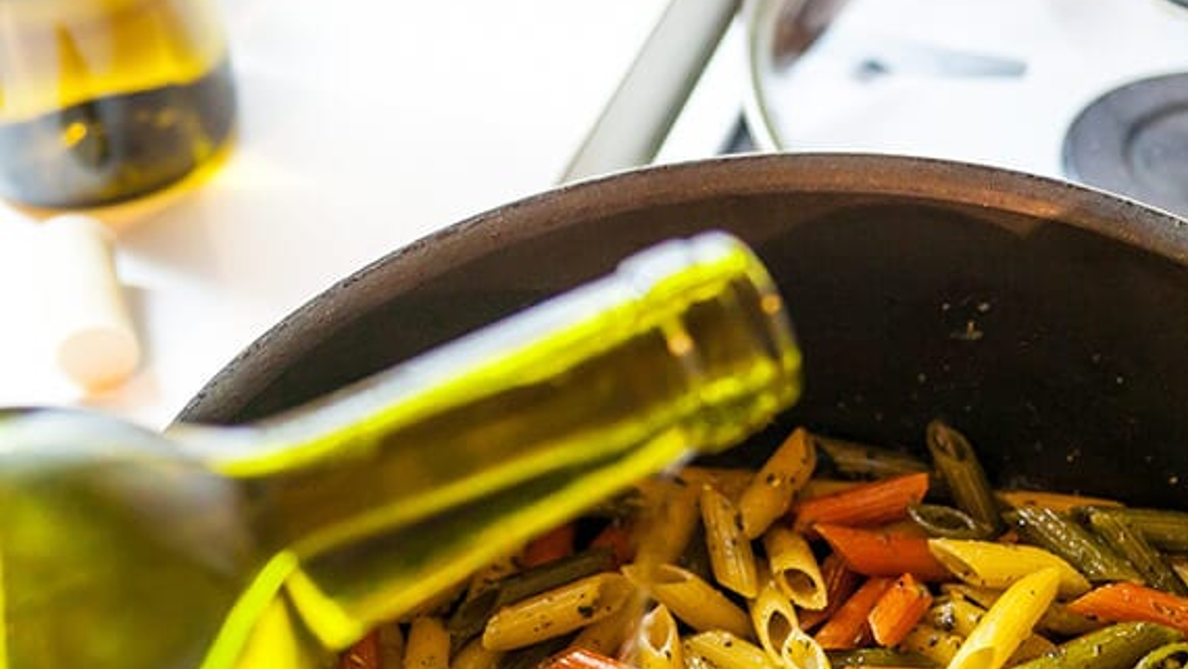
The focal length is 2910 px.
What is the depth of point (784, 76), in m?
0.649
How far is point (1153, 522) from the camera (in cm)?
56.3
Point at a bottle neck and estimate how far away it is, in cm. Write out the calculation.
Position in the image: (511, 432)
Edges: (265, 540), (778, 307)
Apparent span = sqrt((778 - 265)**2 + (540 - 307)**2) = 563 px
Real span ~ 7.8 cm
Distance = focal length * real span / apparent span = 2910 * 7.8 / 563 = 40.3 cm
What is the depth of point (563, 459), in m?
0.400
